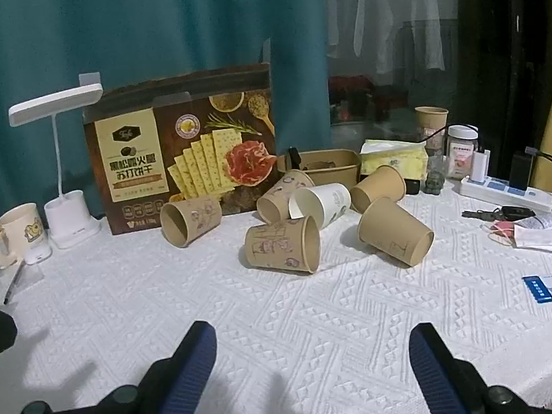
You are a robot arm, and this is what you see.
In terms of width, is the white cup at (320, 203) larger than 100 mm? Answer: No
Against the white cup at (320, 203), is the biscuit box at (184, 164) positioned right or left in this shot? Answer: Left
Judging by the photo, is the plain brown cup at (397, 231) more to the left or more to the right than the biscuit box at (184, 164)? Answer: Right
